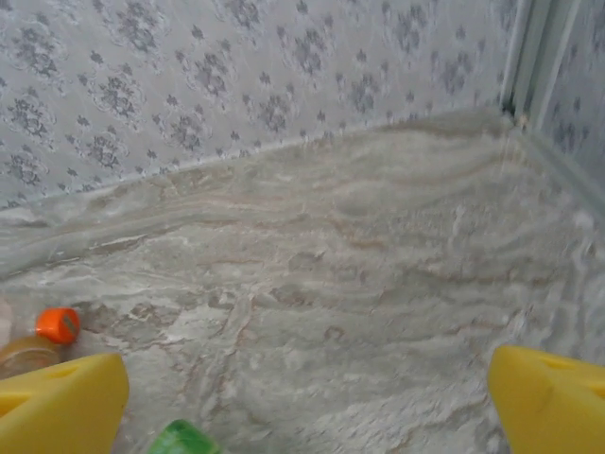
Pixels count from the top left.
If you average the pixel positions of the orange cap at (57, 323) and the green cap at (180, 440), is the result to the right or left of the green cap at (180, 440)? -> Left
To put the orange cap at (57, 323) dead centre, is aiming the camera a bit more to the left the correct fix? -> Yes
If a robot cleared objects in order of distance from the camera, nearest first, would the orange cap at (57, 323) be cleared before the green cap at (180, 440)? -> No
